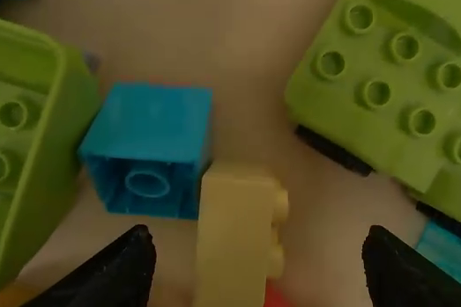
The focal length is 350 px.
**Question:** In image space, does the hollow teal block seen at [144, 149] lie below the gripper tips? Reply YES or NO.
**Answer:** NO.

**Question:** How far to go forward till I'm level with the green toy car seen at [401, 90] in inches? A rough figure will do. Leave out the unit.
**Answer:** 1

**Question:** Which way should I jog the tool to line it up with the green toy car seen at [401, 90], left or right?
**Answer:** right

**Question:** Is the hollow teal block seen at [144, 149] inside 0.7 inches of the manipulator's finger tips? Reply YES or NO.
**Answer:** NO.

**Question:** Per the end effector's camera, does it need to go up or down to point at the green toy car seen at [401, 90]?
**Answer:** up

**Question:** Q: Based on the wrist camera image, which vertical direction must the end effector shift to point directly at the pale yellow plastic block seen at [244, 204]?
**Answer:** up

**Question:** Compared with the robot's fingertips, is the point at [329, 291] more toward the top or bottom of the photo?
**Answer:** Bottom.

